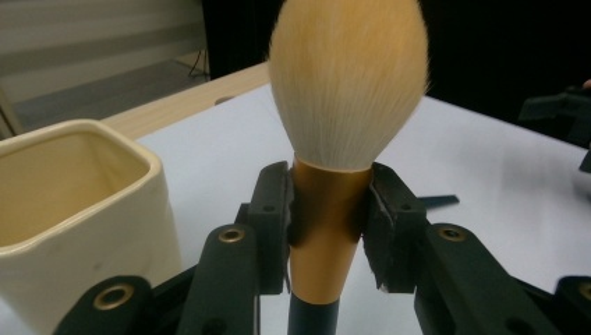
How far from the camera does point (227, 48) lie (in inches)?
54.14

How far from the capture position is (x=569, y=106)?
0.328 metres

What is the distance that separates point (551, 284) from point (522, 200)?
4.49 inches

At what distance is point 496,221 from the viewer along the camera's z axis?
31.9cm

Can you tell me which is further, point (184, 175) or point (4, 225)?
point (184, 175)

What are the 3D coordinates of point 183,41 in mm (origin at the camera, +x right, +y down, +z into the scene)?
(-621, -695, 1657)

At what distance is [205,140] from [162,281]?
0.201m

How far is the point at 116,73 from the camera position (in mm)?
1426

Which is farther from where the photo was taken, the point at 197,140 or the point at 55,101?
the point at 55,101

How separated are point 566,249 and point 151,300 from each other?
386 millimetres

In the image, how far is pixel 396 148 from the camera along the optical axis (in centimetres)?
40.4

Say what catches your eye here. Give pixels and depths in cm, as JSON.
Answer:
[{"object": "large brush", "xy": [346, 119], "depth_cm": 6.5}]

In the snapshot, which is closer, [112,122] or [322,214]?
[322,214]

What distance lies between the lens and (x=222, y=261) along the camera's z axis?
2.39 inches

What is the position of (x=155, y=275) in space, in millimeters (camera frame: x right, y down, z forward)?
(-89, 68, 190)

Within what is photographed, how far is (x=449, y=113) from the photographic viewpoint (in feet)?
1.662

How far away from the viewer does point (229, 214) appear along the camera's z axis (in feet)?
0.927

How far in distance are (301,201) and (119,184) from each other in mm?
175
